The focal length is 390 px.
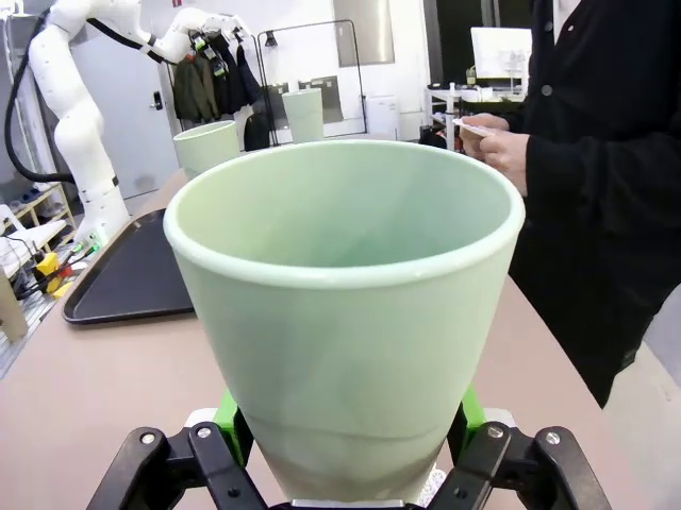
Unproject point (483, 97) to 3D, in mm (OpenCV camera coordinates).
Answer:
(1081, -1296, 2599)

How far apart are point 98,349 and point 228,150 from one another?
293mm

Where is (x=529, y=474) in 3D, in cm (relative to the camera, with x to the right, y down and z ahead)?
(5.1, 5.6, 8.5)

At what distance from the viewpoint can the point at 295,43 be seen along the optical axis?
3.673 metres

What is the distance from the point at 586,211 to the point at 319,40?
4.107 metres

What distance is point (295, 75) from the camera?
3853 millimetres

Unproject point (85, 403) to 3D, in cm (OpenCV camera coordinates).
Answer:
(-24.1, 12.8, 29.2)

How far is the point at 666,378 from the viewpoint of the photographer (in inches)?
44.92

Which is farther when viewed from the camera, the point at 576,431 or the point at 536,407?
the point at 536,407

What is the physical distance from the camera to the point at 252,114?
12.748ft

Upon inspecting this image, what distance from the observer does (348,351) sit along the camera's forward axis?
6.4cm

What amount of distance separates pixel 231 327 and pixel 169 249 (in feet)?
1.760

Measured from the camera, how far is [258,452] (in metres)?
0.242

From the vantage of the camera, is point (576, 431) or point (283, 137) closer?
point (576, 431)

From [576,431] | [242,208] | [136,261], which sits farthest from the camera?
[136,261]

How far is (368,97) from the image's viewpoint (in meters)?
3.944

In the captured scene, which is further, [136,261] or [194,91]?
[194,91]

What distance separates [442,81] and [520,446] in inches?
185.13

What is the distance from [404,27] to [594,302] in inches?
166.11

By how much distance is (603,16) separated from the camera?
1.032 ft

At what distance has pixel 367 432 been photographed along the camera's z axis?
0.080 meters

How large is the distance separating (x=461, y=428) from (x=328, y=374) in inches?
2.44

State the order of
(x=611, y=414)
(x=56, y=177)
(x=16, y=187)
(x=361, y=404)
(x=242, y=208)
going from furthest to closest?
(x=16, y=187) > (x=611, y=414) > (x=56, y=177) > (x=242, y=208) > (x=361, y=404)
